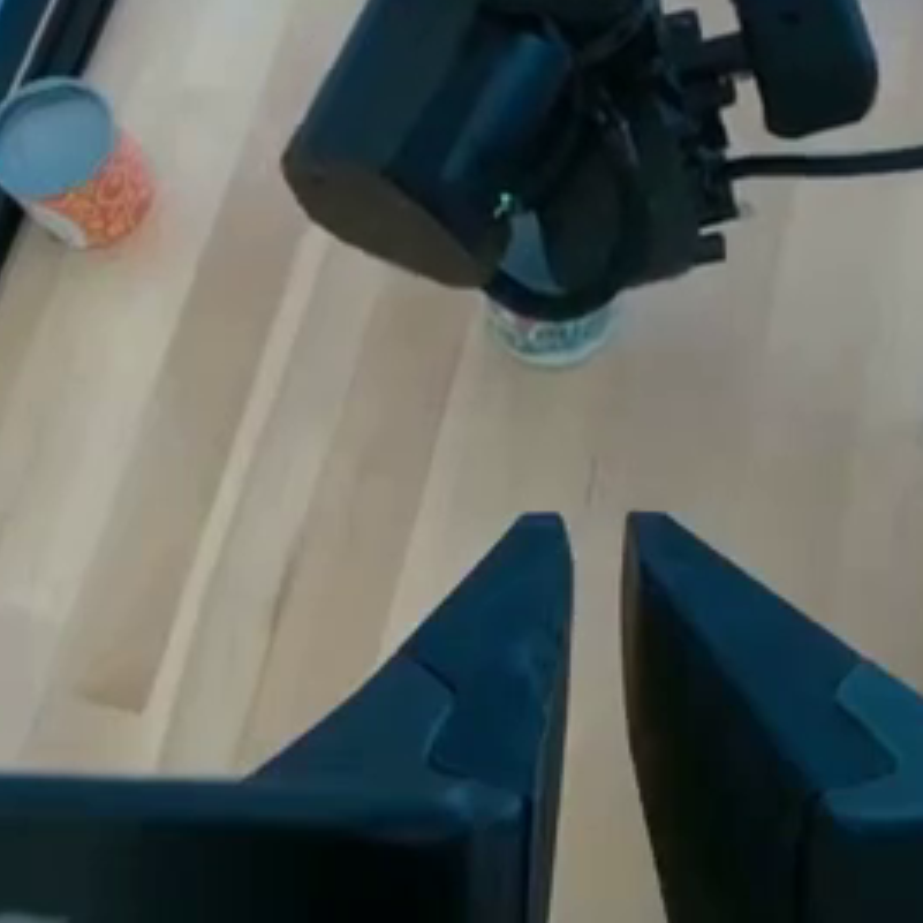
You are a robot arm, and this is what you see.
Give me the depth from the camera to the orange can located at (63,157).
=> It's about 0.531 m away.
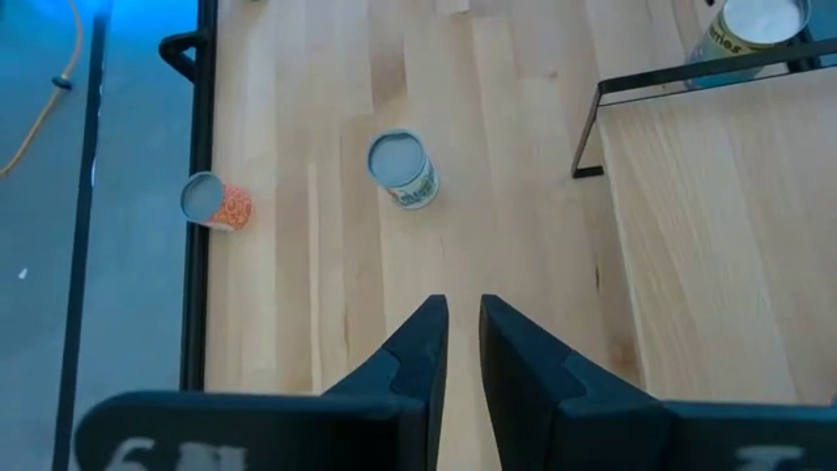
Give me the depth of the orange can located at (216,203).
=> It's about 0.515 m away.
